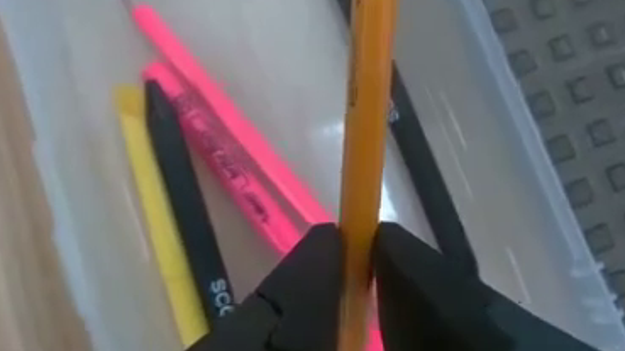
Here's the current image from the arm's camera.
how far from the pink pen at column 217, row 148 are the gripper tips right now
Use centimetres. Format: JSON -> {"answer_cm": 7.9}
